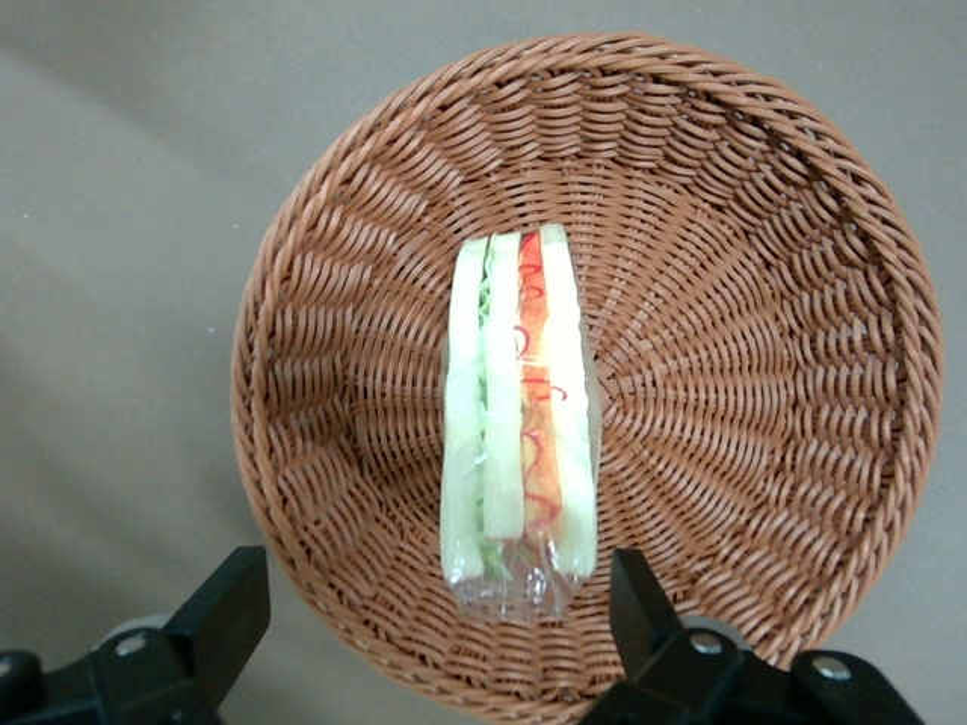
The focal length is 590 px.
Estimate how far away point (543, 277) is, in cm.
23.4
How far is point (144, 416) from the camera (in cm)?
29.8
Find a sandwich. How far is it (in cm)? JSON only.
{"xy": [517, 416], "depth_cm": 19.9}
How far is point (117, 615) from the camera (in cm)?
31.0
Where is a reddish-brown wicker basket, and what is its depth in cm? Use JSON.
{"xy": [756, 379], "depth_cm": 28.0}
